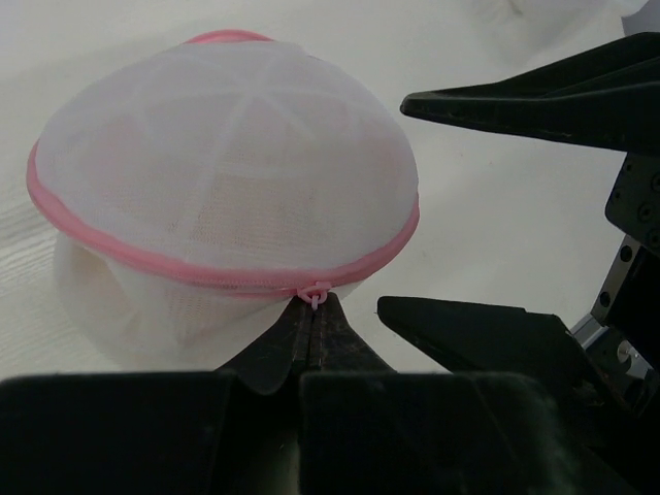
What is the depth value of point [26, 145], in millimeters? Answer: 242 mm
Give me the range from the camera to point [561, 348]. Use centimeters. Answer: 14.5 cm
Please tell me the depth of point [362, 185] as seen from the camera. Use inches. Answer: 6.3 in
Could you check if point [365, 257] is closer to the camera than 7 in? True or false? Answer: true
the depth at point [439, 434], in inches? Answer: 1.2 in
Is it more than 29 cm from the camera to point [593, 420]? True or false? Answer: false
